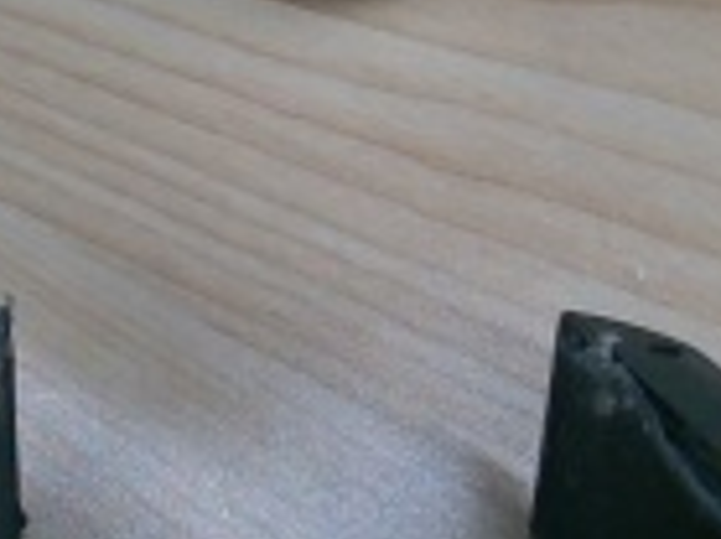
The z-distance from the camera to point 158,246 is 5 inches.
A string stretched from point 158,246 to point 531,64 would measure 2 inches.
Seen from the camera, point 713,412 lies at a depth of 3 inches.
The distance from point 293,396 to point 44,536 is 1 inch.
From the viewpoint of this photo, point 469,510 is 4 inches away.
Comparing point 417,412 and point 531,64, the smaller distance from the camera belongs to point 417,412.
